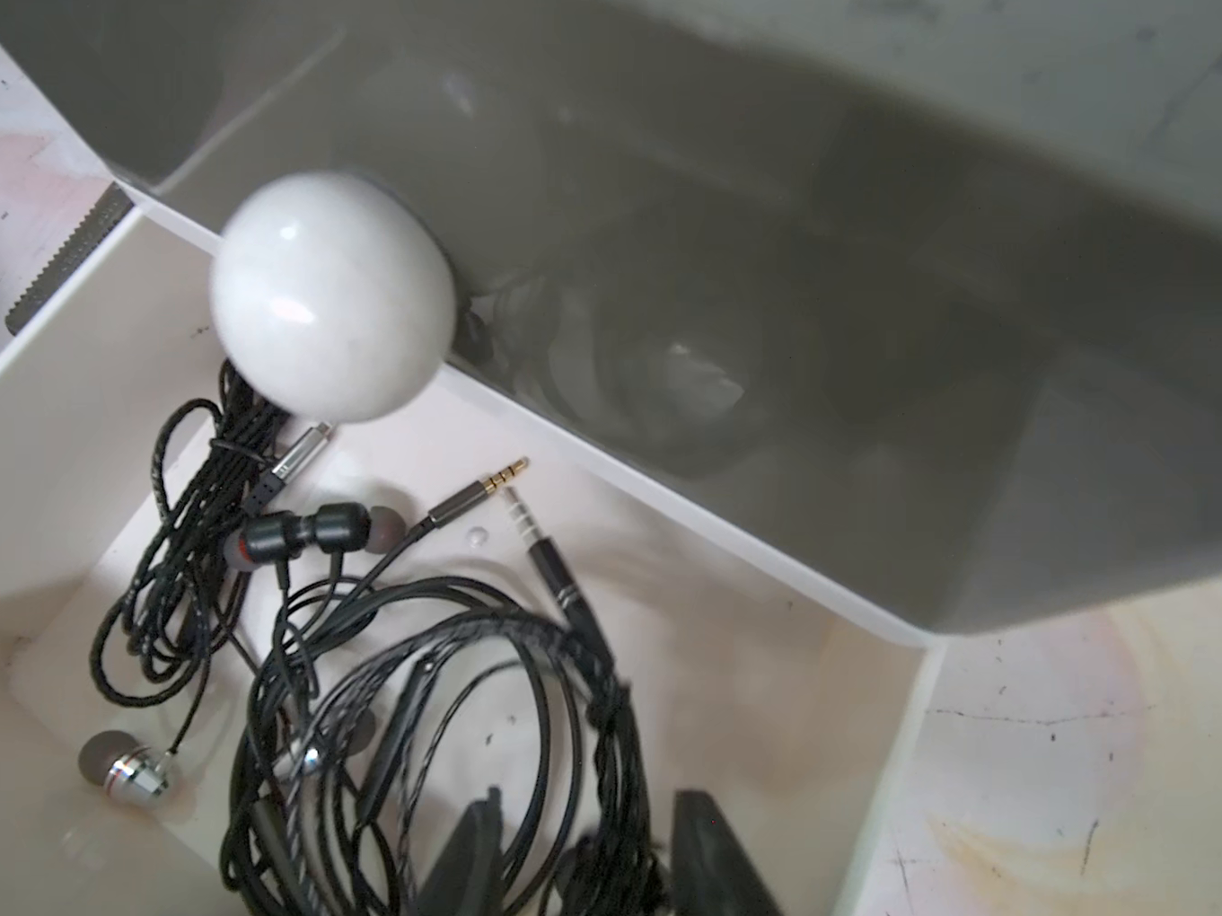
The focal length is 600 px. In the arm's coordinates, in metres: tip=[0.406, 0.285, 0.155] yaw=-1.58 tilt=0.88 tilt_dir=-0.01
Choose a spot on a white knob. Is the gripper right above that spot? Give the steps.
White knob: at (329, 268)
Spot straight below the gripper: (585, 809)
Gap right in the image: about -0.028 m
Gap up in the image: about 0.054 m
Image right, in the arm's axes = (cos(yaw), sin(yaw)) = (cos(-1.58), sin(-1.58)) = (-0.009, -1.000)
Image up, in the arm's axes = (-sin(yaw), cos(yaw)) = (1.000, -0.009)
Move = gap right * image right + gap up * image up = -0.028 * (-0.009, -1.000) + 0.054 * (1.000, -0.009) = (0.054, 0.028) m
Goal = tip + move = (0.406, 0.285) + (0.054, 0.028) = (0.460, 0.313) m
Distance to move = sqrt(0.054^2 + 0.028^2) = 0.061 m
Lined up (within 0.02 m)? 0.061 >= 0.02, so no
